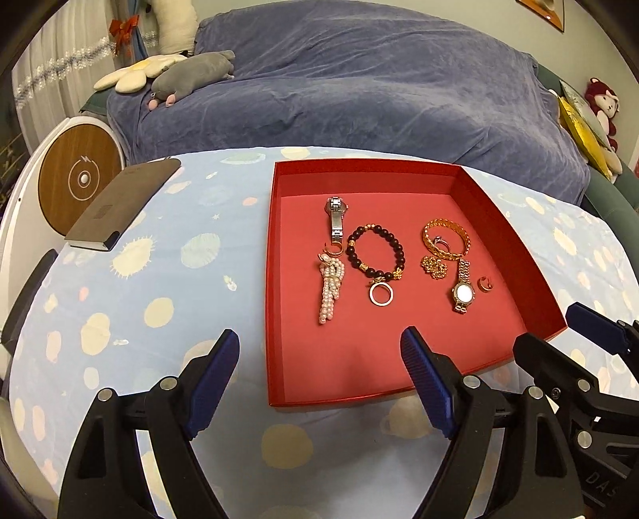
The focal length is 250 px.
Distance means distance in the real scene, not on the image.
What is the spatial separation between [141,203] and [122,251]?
9.2 centimetres

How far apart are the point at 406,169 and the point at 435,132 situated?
0.578m

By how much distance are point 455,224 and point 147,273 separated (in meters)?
0.351

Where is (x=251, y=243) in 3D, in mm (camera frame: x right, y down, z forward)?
(-70, -25, 246)

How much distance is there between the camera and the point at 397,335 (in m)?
0.185

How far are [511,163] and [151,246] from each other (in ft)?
3.498

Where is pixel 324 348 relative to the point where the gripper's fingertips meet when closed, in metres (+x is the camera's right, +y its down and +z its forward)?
(0.003, 0.025, 0.049)

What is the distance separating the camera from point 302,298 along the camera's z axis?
0.674 ft

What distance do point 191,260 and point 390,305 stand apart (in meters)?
0.199

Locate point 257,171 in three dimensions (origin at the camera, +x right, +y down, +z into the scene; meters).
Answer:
(-0.092, -0.141, 0.334)

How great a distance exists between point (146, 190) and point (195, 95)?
74.4cm

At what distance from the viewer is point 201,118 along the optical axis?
69.9 cm

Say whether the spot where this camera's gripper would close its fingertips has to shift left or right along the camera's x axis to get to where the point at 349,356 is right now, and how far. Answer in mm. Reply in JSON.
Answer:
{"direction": "right", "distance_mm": 22}

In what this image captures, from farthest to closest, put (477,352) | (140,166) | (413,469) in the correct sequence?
1. (140,166)
2. (477,352)
3. (413,469)

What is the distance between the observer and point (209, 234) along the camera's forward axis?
0.837 feet

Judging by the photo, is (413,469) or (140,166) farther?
(140,166)

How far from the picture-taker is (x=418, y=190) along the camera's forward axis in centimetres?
29.7

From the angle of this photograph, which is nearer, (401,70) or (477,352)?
(477,352)

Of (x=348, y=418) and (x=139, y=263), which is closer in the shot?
(x=348, y=418)

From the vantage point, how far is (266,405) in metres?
0.152

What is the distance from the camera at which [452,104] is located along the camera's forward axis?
668 millimetres

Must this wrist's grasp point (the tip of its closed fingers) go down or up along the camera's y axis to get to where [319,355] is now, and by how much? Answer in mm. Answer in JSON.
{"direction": "down", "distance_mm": 29}

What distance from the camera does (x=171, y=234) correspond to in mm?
256

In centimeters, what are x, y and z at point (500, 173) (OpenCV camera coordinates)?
(66.7, -35.1, 69.1)

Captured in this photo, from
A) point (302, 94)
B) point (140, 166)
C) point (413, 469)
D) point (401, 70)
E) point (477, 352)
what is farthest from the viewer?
point (401, 70)

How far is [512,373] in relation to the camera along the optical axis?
0.155m

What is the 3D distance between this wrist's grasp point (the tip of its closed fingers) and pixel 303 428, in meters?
0.075
